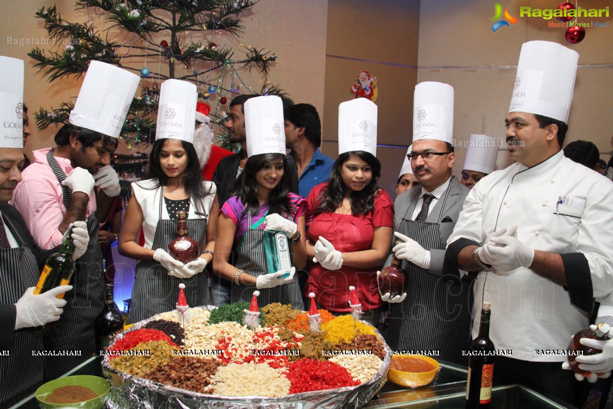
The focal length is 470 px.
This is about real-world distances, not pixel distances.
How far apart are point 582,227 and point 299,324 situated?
117 centimetres

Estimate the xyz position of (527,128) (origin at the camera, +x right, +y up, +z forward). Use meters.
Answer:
(0.93, 0.32, 2.00)

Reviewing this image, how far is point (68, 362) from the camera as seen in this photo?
2.15 metres

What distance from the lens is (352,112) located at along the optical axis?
9.10ft

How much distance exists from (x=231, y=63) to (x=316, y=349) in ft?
11.6

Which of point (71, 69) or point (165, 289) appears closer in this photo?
point (165, 289)

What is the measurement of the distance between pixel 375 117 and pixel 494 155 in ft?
5.38

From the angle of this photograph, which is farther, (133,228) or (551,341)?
(133,228)

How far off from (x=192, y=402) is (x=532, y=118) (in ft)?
5.61

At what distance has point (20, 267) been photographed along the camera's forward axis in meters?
1.87

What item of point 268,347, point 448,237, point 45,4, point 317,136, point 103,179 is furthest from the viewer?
point 45,4

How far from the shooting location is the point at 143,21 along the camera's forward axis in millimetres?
4262

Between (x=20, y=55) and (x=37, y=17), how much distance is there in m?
0.41

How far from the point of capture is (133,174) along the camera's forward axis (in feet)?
14.8

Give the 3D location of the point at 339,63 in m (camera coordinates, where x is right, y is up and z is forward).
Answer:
(0.35, 1.52, 5.08)

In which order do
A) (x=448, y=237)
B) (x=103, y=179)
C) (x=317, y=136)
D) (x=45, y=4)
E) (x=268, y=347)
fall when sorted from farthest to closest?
1. (x=45, y=4)
2. (x=317, y=136)
3. (x=103, y=179)
4. (x=448, y=237)
5. (x=268, y=347)

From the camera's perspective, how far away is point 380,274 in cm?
221

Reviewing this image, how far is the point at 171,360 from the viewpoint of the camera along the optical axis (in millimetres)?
1522

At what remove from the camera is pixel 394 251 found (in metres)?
2.33

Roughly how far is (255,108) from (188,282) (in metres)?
1.04

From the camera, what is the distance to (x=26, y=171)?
2.30m

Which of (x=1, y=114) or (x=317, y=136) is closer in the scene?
(x=1, y=114)

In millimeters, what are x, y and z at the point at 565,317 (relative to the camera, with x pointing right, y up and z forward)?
(1037, -451, 1898)
